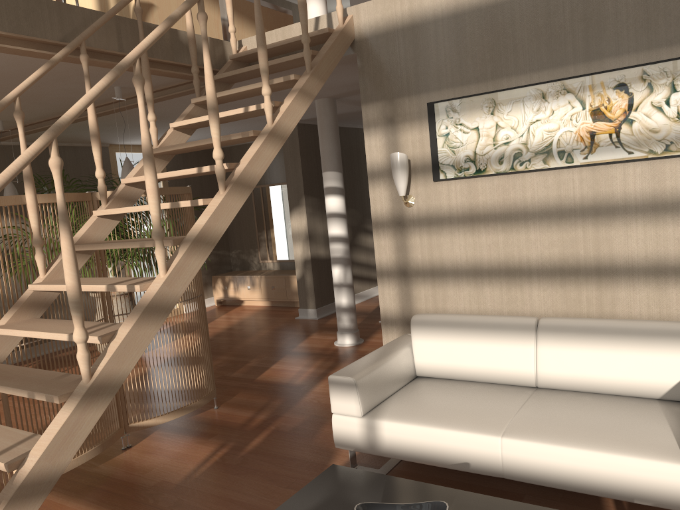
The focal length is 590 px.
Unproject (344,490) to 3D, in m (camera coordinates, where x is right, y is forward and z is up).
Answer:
(0.02, 2.37, -0.95)

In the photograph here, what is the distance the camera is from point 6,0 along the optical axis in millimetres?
3048

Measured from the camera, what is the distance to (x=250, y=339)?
6.49m

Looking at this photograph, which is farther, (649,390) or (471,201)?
(471,201)

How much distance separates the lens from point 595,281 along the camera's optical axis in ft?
10.8

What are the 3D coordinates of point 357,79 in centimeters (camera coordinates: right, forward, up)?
(14, 481, 144)

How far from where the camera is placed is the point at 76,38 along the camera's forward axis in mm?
3241

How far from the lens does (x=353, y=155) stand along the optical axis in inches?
317

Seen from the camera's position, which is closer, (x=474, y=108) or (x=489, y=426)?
(x=489, y=426)

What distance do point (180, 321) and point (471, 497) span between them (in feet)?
20.5

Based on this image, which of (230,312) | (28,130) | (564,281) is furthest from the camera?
(230,312)

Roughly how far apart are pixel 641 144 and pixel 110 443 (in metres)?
3.47

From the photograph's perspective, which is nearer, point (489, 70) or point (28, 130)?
point (489, 70)

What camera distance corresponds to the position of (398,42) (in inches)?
147

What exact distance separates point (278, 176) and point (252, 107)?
525 centimetres

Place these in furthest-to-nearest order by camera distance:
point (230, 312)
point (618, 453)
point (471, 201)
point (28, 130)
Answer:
point (230, 312) > point (28, 130) > point (471, 201) > point (618, 453)

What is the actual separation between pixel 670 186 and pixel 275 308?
5.88 meters

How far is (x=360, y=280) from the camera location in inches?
319

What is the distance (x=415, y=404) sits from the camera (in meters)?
2.96

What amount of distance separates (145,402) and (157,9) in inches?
132

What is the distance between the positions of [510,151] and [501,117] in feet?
0.66

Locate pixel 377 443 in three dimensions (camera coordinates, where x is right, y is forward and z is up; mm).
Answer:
(184, 2884, -922)

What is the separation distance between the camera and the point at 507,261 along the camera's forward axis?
3548mm
